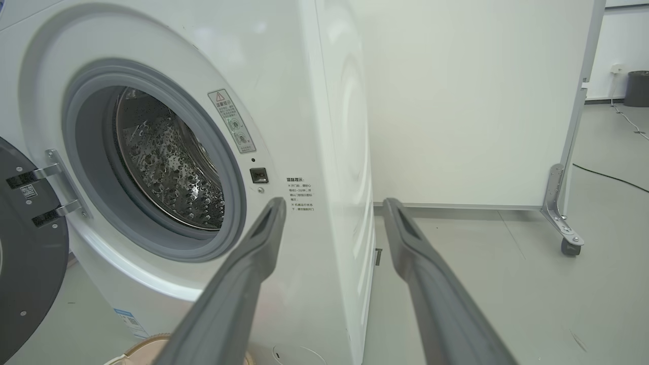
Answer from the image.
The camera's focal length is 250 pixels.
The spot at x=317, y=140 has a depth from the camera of 27.4 cm.
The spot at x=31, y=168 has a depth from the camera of 42.0 cm.
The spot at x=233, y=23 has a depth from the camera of 24.9 cm.
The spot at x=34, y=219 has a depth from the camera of 41.3 cm.
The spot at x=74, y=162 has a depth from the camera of 42.5 cm.
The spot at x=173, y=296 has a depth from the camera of 49.3 cm.
